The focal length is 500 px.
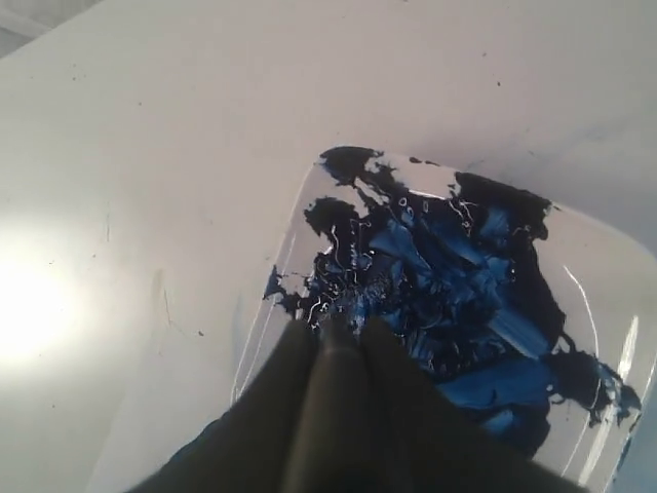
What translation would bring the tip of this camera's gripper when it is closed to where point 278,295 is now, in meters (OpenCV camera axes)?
(-0.039, 0.021, 0.269)

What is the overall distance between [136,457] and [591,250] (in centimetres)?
43.4

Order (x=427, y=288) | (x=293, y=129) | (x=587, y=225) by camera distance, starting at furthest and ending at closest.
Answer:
(x=293, y=129)
(x=427, y=288)
(x=587, y=225)

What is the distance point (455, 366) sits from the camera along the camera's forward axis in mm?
310

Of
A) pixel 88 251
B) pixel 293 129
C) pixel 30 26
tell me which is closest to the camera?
pixel 293 129

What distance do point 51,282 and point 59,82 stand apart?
241 mm

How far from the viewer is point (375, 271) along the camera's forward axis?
13.65 inches

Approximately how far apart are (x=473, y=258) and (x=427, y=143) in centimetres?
8.5

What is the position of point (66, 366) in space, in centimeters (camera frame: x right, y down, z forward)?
(-28.5, 15.5, 55.7)

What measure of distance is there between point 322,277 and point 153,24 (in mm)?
341

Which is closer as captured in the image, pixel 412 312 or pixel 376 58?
pixel 412 312

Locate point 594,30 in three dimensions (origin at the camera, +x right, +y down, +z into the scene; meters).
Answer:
(0.152, -0.110, 0.291)

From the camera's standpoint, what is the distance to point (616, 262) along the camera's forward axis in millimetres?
259

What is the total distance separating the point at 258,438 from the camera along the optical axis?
0.07 metres

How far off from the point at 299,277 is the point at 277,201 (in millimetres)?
68

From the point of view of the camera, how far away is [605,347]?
0.27 meters

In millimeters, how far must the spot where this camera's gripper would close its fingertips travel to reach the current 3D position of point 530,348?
205

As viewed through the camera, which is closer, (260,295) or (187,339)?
(260,295)

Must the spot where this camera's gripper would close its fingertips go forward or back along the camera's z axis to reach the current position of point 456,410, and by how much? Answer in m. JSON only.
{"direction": "back", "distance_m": 0.043}

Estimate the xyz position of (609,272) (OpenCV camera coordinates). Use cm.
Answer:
(14.4, 2.5, 26.1)

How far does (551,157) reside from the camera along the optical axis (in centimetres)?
29.6

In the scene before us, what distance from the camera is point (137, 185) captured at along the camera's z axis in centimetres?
51.6

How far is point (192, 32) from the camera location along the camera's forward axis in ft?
1.61

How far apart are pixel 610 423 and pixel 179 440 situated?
13.54 inches

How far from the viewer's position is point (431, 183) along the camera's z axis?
1.076 ft

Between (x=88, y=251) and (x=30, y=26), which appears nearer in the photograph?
(x=88, y=251)

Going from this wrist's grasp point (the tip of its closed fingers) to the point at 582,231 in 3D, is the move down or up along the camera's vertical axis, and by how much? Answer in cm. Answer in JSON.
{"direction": "up", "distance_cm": 3.0}
